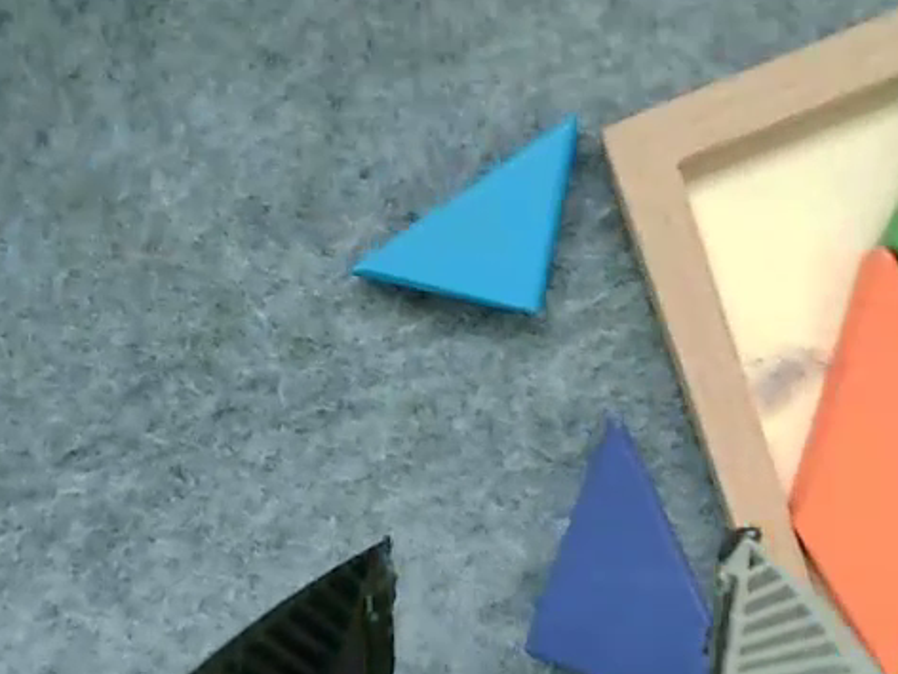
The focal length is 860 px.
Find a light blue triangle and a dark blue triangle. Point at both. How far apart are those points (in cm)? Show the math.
Light blue triangle: at (480, 248), depth ≈ 14.9 cm
Dark blue triangle: at (623, 615), depth ≈ 15.7 cm
Gap across the image ≈ 7.1 cm
Depth gap = 15.7 - 14.9 = 0.8 cm
Straight-line distance = √(gap across the image² + depth gap²) = √(7.1² + 0.8²) = 7.1 cm
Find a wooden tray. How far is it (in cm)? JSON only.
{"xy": [763, 178], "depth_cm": 14.9}
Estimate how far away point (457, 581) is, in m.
0.17
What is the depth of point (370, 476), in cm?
16.8
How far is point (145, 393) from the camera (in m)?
0.17
